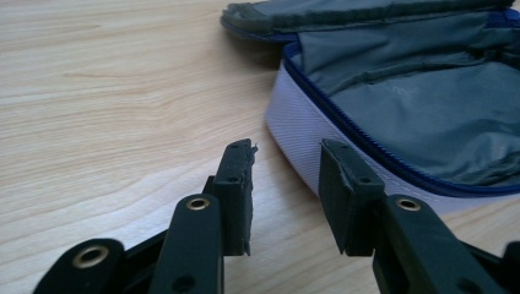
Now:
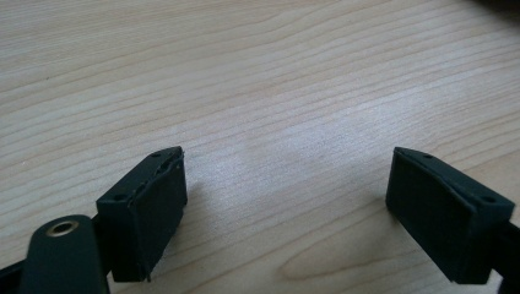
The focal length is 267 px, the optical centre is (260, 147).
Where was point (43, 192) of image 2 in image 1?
out of view
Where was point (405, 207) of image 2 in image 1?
on the gripper
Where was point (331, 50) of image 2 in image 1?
hidden
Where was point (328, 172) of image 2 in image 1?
out of view
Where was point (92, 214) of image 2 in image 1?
on the gripper
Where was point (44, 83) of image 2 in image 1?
out of view
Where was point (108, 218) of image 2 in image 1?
on the gripper
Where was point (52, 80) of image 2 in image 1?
out of view
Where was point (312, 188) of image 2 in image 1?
out of view
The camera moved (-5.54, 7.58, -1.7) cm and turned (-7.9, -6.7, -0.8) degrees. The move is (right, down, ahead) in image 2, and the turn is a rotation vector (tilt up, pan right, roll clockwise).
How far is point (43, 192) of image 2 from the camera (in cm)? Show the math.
In image 1: out of view, so can't triangulate
Estimated depth: about 10.7 cm
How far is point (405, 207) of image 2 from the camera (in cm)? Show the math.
In image 1: it moves with the camera, so can't triangulate
Estimated depth: about 8.1 cm
